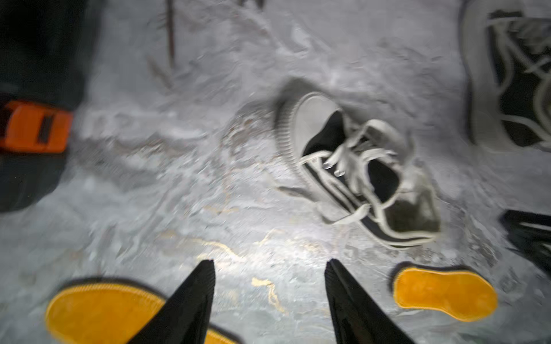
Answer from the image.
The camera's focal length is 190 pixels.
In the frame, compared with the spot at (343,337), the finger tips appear higher.
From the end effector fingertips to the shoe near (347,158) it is 147 mm.
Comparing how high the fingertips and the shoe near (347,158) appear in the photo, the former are lower.
